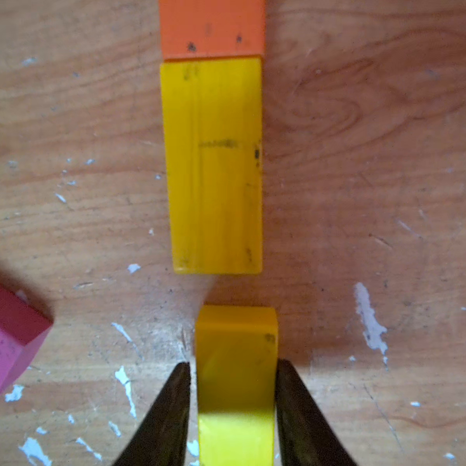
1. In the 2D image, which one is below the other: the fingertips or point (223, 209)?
the fingertips
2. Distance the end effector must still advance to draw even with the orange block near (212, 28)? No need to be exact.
24 mm
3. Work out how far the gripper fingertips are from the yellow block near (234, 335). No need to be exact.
21 mm
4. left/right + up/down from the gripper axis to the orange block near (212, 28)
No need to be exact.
left: 7 mm, up: 101 mm
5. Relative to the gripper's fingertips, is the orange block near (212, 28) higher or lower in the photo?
higher
